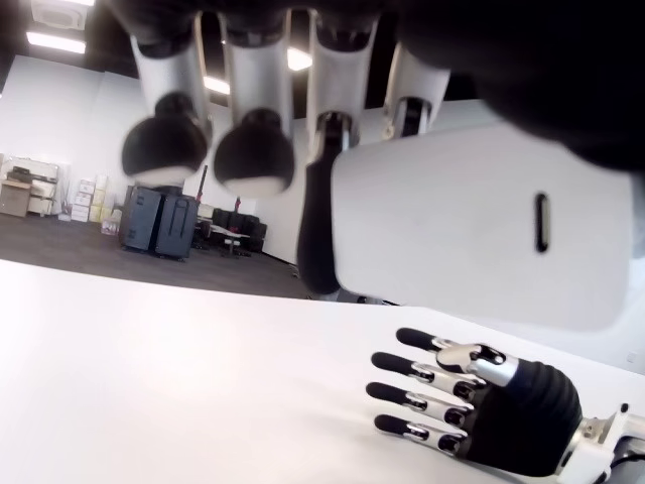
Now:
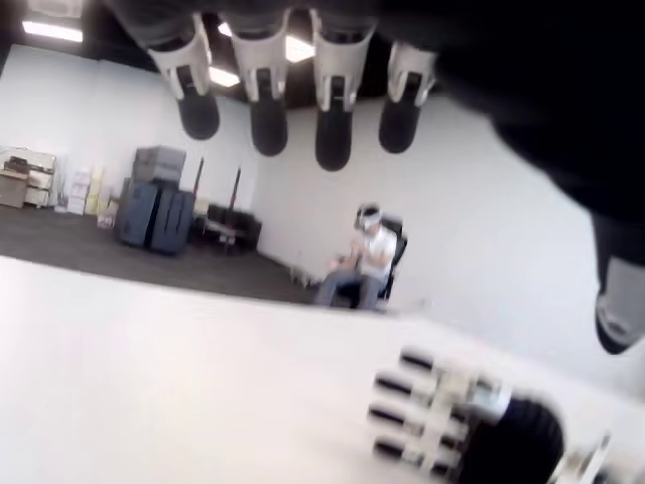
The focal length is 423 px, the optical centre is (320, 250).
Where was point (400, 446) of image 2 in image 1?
[404, 417]
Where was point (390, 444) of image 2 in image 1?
[394, 415]
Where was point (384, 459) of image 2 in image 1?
[388, 432]
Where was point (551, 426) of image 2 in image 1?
moved
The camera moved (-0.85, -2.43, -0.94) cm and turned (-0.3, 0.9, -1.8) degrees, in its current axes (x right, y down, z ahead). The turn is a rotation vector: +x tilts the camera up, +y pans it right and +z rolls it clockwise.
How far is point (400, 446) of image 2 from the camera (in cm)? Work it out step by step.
In image 1: (404, 417)
Lens distortion: too large to triangulate
Estimated depth: about 26.2 cm
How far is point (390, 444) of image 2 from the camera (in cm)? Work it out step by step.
In image 1: (394, 415)
Lens distortion: too large to triangulate
Estimated depth: about 26.2 cm
